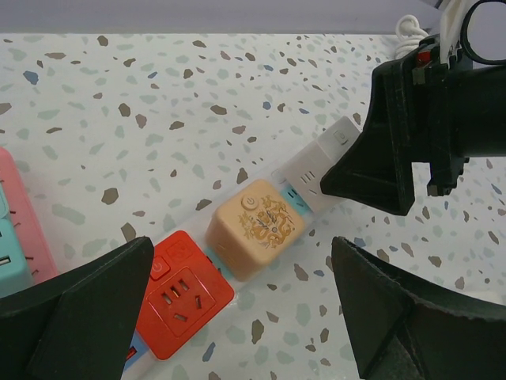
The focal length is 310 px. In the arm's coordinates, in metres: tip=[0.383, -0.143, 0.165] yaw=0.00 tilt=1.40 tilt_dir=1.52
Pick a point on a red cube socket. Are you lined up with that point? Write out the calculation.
Red cube socket: pixel (186, 290)
Spot straight below the gripper: (218, 280)
Gap right in the image ≈ -0.019 m
Gap up in the image ≈ -0.008 m
Image right, in the arm's axes = (cos(yaw), sin(yaw)) = (cos(0.00), sin(0.00)) = (1.000, 0.000)
Image up, in the arm's axes = (-sin(yaw), cos(yaw)) = (0.000, 1.000)
Move = gap right × image right + gap up × image up = -0.019 × (1.000, 0.000) + (-0.008) × (0.000, 1.000) = (-0.019, -0.008) m
Goal = tip + move = (0.383, -0.143) + (-0.019, -0.008) = (0.364, -0.151) m
Distance to move = √((-0.019)² + (-0.008)²) = 0.021 m
Lined up (within 0.02 m)? 0.021 ≥ 0.02, so no
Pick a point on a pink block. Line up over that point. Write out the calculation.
Pink block: pixel (24, 218)
Spot straight below the gripper: (218, 280)
Gap right in the image ≈ -0.148 m
Gap up in the image ≈ 0.052 m
Image right, in the arm's axes = (cos(yaw), sin(yaw)) = (cos(0.00), sin(0.00)) = (1.000, 0.000)
Image up, in the arm's axes = (-sin(yaw), cos(yaw)) = (0.000, 1.000)
Move = gap right × image right + gap up × image up = -0.148 × (1.000, 0.000) + 0.052 × (0.000, 1.000) = (-0.148, 0.052) m
Goal = tip + move = (0.383, -0.143) + (-0.148, 0.052) = (0.235, -0.091) m
Distance to move = √((-0.148)² + 0.052²) = 0.157 m
Already lined up (within 0.02 m)? 0.157 ≥ 0.02, so no
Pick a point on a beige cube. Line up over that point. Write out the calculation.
Beige cube: pixel (255, 225)
Spot straight below the gripper: (218, 280)
Gap right in the image ≈ 0.026 m
Gap up in the image ≈ 0.043 m
Image right, in the arm's axes = (cos(yaw), sin(yaw)) = (cos(0.00), sin(0.00)) = (1.000, 0.000)
Image up, in the arm's axes = (-sin(yaw), cos(yaw)) = (0.000, 1.000)
Move = gap right × image right + gap up × image up = 0.026 × (1.000, 0.000) + 0.043 × (0.000, 1.000) = (0.026, 0.043) m
Goal = tip + move = (0.383, -0.143) + (0.026, 0.043) = (0.409, -0.100) m
Distance to move = √(0.026² + 0.043²) = 0.050 m
Already lined up (within 0.02 m)? 0.050 ≥ 0.02, so no
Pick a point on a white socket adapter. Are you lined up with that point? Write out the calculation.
White socket adapter: pixel (304, 170)
Spot straight below the gripper: (218, 280)
Gap right in the image ≈ 0.072 m
Gap up in the image ≈ 0.104 m
Image right, in the arm's axes = (cos(yaw), sin(yaw)) = (cos(0.00), sin(0.00)) = (1.000, 0.000)
Image up, in the arm's axes = (-sin(yaw), cos(yaw)) = (0.000, 1.000)
Move = gap right × image right + gap up × image up = 0.072 × (1.000, 0.000) + 0.104 × (0.000, 1.000) = (0.072, 0.104) m
Goal = tip + move = (0.383, -0.143) + (0.072, 0.104) = (0.455, -0.039) m
Distance to move = √(0.072² + 0.104²) = 0.126 m
Lined up (within 0.02 m)? 0.126 ≥ 0.02, so no
